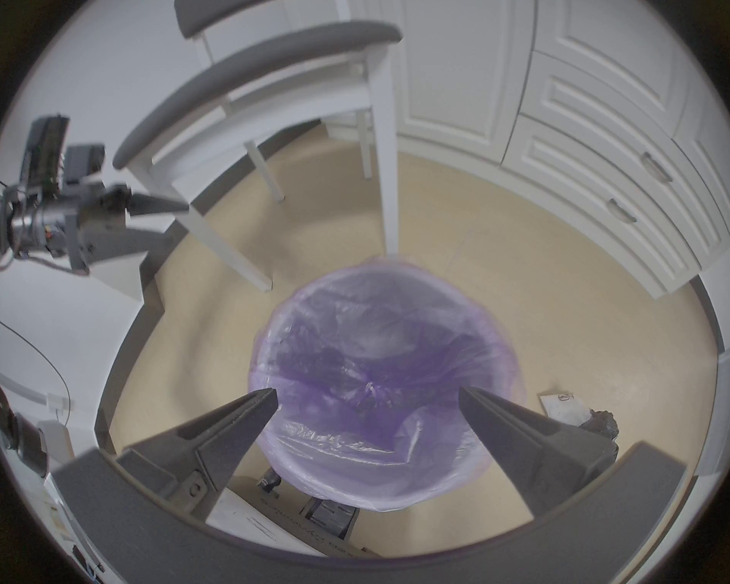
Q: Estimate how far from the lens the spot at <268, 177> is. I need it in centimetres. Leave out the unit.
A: 56.6
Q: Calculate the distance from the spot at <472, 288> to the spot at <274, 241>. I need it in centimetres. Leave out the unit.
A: 56.9
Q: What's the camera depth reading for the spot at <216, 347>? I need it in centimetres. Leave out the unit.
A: 45.5
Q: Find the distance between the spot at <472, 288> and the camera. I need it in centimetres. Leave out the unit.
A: 42.4
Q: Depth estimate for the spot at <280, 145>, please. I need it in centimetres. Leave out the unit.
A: 84.7
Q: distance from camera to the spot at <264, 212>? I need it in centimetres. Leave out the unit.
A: 64.8
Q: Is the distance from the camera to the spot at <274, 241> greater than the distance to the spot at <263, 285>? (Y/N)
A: Y.
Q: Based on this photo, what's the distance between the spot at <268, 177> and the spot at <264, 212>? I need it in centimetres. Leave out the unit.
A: 13.1
